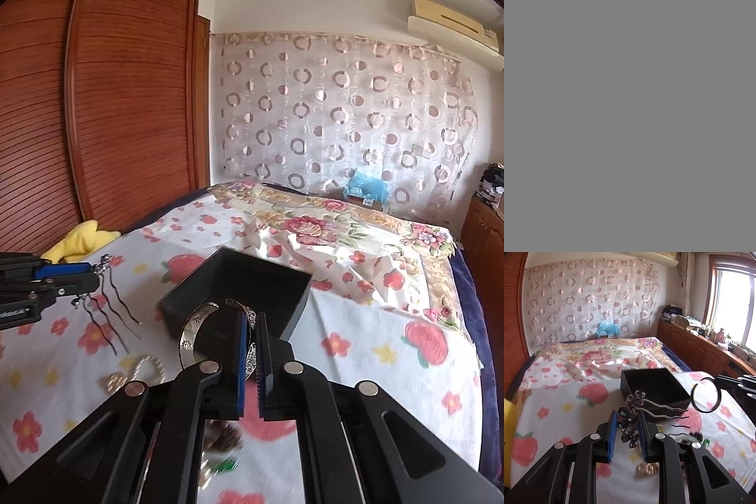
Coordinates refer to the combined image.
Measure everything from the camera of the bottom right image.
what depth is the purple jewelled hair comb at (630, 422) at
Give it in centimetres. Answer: 11.5 cm.
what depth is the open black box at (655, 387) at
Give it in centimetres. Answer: 32.2 cm.
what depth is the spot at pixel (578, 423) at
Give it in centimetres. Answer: 21.6 cm.
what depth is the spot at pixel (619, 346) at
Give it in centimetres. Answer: 124.0 cm.
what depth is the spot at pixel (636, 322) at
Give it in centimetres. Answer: 198.0 cm.
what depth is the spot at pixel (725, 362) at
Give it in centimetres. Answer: 101.7 cm.
